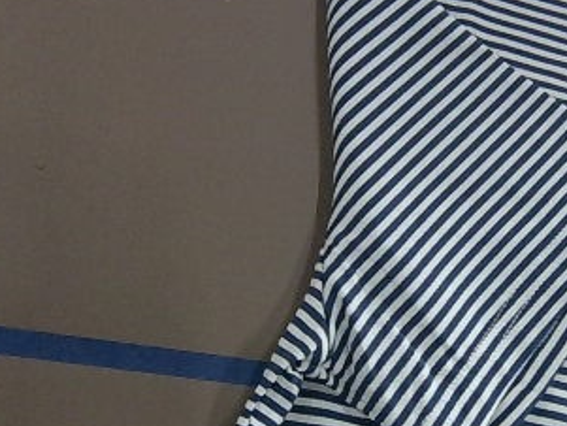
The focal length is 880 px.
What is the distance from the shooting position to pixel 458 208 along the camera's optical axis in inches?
13.86

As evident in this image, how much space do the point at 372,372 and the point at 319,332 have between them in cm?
2.5

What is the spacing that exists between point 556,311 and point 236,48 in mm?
169

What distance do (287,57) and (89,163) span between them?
9.2cm

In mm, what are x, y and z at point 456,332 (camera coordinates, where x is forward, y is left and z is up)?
(331, -67, -46)

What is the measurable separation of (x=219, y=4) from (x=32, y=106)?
87mm

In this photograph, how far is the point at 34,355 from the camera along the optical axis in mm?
318

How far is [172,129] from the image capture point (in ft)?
1.167

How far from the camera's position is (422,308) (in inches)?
13.12

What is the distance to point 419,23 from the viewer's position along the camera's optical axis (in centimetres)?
38.3

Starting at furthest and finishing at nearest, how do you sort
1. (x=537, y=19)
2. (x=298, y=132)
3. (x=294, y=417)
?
(x=537, y=19) → (x=298, y=132) → (x=294, y=417)

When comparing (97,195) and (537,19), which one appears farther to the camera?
(537,19)

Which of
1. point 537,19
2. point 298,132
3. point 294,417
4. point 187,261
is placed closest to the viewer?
point 294,417

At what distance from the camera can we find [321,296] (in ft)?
1.090

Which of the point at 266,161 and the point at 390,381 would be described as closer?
the point at 390,381

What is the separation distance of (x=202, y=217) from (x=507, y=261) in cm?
12.1

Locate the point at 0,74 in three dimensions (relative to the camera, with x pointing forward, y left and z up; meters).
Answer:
(0.355, 0.107, 0.052)

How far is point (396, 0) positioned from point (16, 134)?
0.542 feet

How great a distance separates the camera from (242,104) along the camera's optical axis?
1.192ft

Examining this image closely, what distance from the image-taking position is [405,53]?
37.7 cm

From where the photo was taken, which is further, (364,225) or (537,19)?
(537,19)

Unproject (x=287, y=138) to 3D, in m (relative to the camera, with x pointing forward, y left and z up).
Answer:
(0.361, -0.002, 0.030)

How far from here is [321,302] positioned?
331mm
